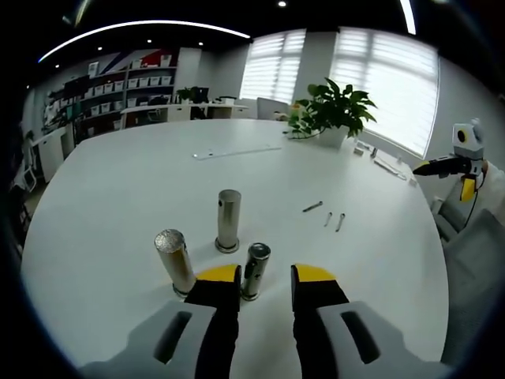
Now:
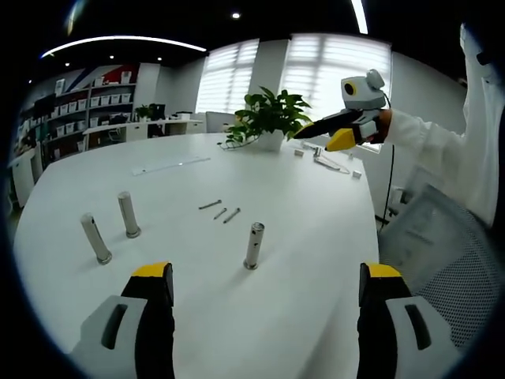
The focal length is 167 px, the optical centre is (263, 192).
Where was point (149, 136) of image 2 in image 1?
[191, 118]
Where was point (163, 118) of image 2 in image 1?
[206, 101]
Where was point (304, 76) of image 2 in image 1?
[353, 70]
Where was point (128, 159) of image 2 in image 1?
[183, 140]
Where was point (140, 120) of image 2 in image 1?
[182, 102]
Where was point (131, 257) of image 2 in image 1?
hidden
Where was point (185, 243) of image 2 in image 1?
[303, 259]
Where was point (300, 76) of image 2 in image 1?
[349, 70]
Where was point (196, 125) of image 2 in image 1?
[241, 110]
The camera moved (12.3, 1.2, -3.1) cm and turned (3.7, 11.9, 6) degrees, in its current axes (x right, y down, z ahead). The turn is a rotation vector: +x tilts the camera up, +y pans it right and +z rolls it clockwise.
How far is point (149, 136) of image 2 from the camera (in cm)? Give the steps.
Match in image 1: (191, 118)
Lens distortion: too large to triangulate
Depth by eye ≈ 269.7 cm
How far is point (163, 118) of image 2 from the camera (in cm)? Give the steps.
Match in image 1: (206, 101)
Lens distortion: too large to triangulate
Depth by eye ≈ 282.1 cm
